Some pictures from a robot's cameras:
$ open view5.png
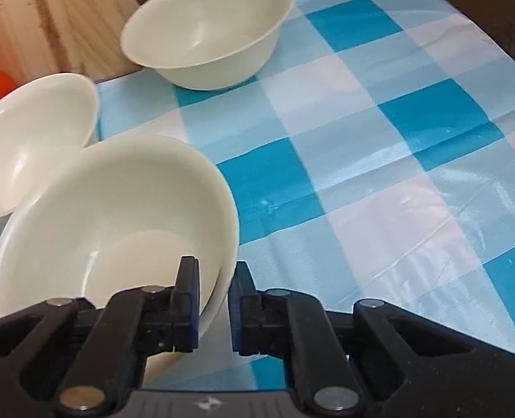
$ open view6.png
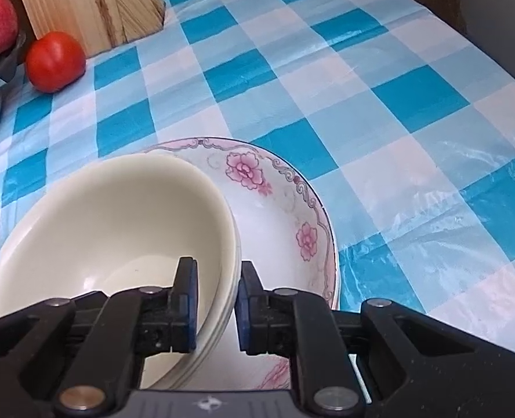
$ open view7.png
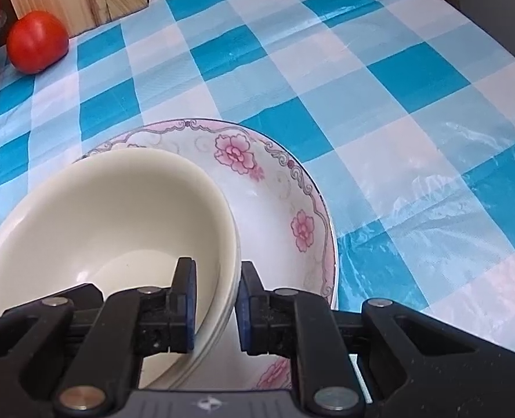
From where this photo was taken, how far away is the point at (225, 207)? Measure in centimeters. 14.5cm
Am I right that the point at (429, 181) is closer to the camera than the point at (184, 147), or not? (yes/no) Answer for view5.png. no
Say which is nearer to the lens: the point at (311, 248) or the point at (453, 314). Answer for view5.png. the point at (453, 314)
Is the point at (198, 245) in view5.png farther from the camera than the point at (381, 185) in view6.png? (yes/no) no
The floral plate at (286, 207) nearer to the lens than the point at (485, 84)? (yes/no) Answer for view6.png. yes
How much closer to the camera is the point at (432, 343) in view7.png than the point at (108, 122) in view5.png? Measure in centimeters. 20.6cm
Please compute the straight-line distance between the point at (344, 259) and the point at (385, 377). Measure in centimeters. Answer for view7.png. 15.4cm
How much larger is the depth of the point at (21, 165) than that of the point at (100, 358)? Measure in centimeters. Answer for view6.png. 32.0cm
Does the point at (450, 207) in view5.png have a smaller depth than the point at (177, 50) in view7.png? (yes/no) yes
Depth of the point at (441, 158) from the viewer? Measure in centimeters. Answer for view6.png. 26.4cm
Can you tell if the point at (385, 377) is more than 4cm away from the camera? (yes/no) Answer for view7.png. yes
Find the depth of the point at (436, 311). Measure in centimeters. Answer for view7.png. 20.0cm
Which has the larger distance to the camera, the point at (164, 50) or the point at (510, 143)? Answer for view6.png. the point at (164, 50)
